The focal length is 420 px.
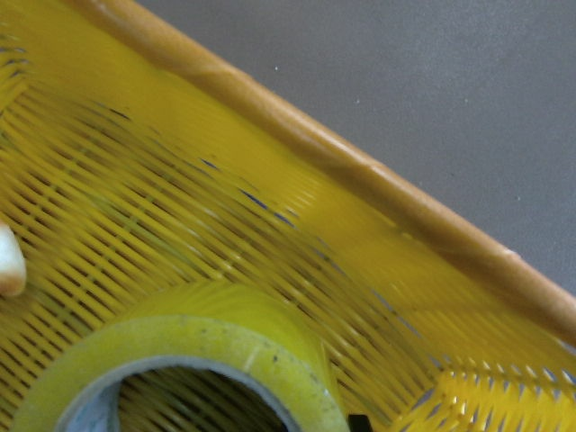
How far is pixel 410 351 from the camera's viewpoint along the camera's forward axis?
167mm

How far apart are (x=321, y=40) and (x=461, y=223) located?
0.109 m

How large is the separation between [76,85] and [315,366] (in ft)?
0.462

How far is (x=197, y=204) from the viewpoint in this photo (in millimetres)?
171

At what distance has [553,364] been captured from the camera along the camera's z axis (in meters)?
0.128

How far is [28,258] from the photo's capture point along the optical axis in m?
0.176

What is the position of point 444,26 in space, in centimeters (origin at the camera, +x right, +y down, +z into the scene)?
(6.7, -8.1, 17.9)

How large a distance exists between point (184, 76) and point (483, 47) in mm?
133

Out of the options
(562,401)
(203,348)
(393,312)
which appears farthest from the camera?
(393,312)

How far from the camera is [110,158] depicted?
0.175 metres

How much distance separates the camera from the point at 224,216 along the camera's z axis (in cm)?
17.0

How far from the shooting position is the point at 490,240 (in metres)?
0.112

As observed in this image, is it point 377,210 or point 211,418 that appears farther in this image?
point 211,418

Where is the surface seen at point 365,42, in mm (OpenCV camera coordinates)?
(33, -74, 180)

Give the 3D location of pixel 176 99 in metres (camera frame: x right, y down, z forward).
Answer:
(-0.035, -0.036, 0.130)

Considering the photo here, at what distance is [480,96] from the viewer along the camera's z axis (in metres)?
0.178

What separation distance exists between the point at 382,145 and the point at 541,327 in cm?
9.3

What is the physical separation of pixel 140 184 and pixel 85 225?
30mm

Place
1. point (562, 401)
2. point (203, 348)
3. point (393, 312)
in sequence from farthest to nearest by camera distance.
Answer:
1. point (393, 312)
2. point (562, 401)
3. point (203, 348)

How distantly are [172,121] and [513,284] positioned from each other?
0.120m

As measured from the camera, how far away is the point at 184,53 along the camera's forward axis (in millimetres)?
112

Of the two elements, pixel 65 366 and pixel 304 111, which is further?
pixel 304 111
